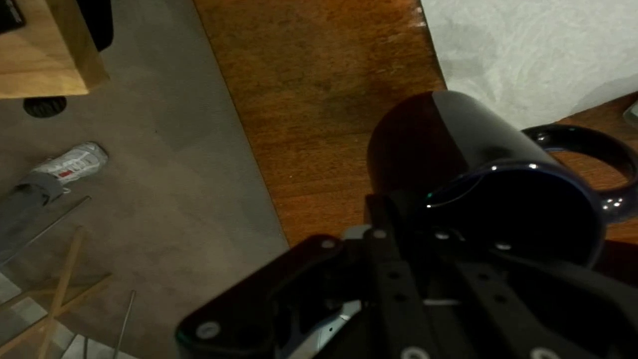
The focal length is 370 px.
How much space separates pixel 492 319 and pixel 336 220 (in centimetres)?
29.2

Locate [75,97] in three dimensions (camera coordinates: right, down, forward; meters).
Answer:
(-0.768, -0.258, 1.142)

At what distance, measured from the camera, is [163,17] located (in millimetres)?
994

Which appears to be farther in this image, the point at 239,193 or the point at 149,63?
the point at 239,193

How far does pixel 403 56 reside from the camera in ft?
0.89

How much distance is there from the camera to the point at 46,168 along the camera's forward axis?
1.19 metres

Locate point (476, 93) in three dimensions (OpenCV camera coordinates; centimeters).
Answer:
(11.8, -6.6, 28.0)

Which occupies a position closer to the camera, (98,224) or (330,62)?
(330,62)

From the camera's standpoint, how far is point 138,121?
3.879 feet

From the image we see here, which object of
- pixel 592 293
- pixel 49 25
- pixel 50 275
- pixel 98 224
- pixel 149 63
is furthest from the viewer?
pixel 50 275

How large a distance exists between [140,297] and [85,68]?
1.78 meters

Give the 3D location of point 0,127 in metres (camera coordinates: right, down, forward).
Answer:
(-1.070, -0.177, 1.223)

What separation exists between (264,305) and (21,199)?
130.6cm

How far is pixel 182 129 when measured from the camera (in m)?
1.19

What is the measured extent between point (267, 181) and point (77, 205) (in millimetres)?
1338

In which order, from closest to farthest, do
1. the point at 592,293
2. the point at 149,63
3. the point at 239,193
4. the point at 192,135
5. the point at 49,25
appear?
the point at 592,293 < the point at 49,25 < the point at 149,63 < the point at 192,135 < the point at 239,193

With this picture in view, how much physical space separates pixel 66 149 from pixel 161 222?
0.41 m

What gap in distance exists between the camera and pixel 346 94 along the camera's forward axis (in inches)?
11.50

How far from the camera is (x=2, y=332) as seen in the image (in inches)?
69.96

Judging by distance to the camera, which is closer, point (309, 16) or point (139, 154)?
point (309, 16)

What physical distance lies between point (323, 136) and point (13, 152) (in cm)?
144.9

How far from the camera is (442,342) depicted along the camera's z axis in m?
0.08

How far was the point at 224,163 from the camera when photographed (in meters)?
1.26
